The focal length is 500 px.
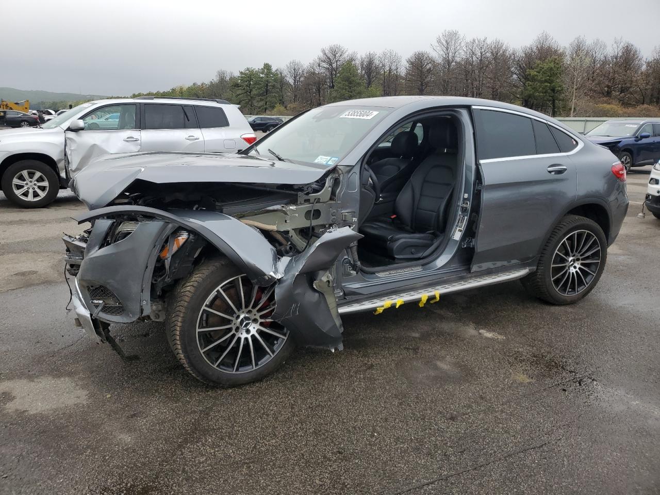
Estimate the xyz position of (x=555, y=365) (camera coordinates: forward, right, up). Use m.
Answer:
(3.55, 1.61, -0.84)

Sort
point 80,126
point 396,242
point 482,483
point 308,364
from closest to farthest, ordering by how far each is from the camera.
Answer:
point 482,483, point 308,364, point 396,242, point 80,126

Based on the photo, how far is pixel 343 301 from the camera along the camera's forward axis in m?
3.36

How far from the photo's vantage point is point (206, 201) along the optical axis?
10.2ft

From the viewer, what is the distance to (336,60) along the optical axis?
69250 mm

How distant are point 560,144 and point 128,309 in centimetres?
379

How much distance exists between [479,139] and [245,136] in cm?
612

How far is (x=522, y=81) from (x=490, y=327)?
56.4 meters

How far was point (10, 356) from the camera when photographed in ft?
11.4

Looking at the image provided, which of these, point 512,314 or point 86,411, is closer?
point 86,411

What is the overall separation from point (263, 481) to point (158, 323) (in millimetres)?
1988

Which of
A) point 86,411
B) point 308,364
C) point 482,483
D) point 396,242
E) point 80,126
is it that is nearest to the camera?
point 482,483

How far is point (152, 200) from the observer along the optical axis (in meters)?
3.09

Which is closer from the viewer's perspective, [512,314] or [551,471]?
[551,471]

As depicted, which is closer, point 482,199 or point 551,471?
point 551,471

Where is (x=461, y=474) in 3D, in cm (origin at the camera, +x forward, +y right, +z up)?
(243, 64, -111)

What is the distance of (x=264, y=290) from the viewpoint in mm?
3076

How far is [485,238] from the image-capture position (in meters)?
3.93

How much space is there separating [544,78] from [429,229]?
158ft

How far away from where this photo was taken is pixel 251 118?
133 ft

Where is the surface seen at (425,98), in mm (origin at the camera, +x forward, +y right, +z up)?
(3840, 734, 1148)

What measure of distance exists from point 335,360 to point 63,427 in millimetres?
1705

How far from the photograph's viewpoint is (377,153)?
482 cm
